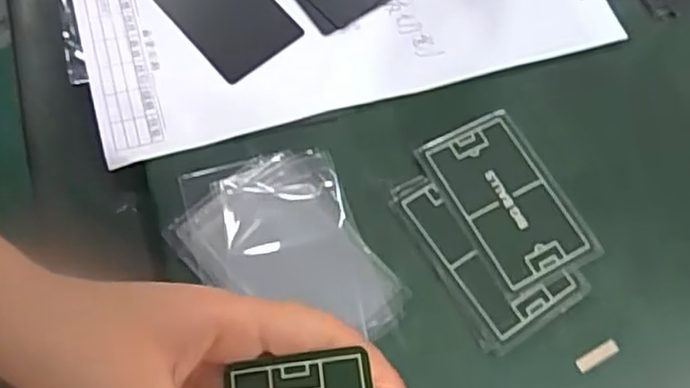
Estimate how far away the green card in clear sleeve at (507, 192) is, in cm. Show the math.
Edge pixels: (457, 128), (556, 272)
Real size ≈ 8.8 cm
Size in the image = √((556 − 457)² + (272 − 128)²) = 175 px
Focal length ≈ 700 px
Distance = focal length × real size / size in the image = 700 × 8.8 / 175 = 35.2 cm
